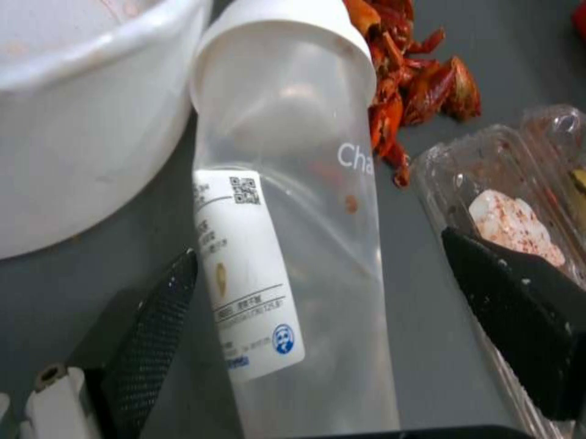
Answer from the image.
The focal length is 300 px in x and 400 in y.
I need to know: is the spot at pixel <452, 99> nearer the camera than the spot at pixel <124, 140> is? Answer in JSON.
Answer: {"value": false}
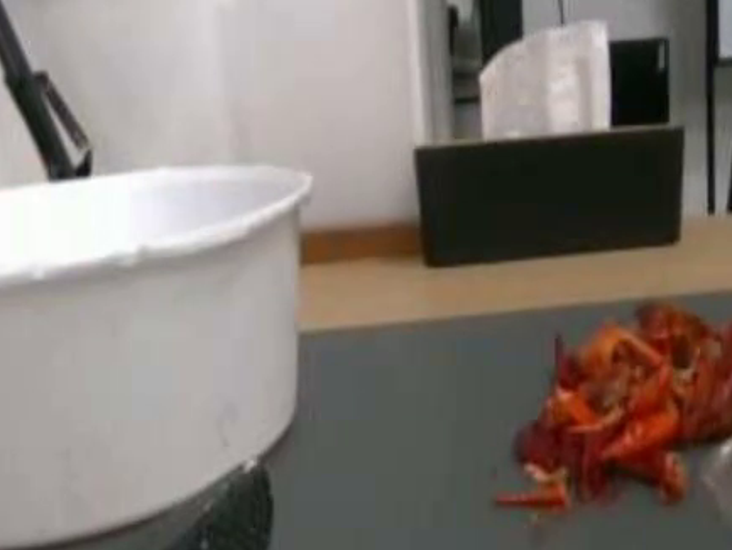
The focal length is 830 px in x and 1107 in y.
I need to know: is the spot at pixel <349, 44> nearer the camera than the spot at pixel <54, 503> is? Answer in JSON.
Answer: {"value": false}
